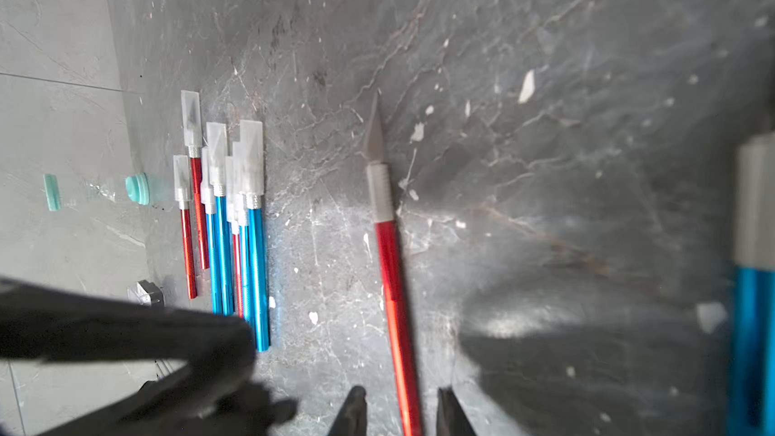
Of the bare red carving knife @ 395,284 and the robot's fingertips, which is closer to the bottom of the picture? The robot's fingertips.
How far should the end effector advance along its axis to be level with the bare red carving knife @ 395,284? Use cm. 3.5 cm.
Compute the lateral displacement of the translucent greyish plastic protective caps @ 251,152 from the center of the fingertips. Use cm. Left by 9.0 cm.
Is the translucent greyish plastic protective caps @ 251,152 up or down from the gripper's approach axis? Up.
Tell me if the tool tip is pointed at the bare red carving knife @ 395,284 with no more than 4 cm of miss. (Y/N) Y.
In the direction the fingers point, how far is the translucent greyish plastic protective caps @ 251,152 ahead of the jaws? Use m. 0.113 m.
